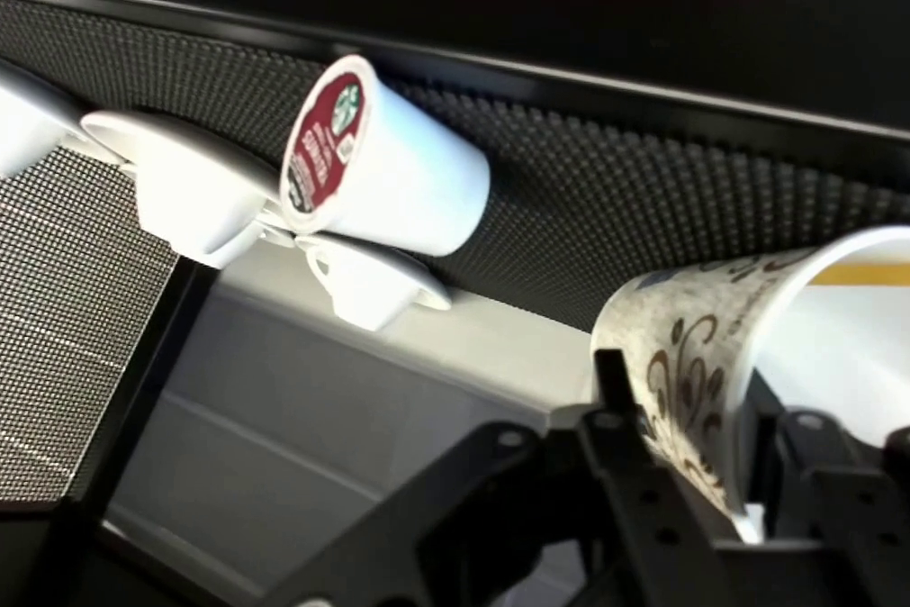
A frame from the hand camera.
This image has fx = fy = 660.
The white cup seen at column 382, row 174 is roughly 4.2 centimeters across.
Along its longest axis, the white cup seen at column 382, row 174 measures 6.0 centimeters.
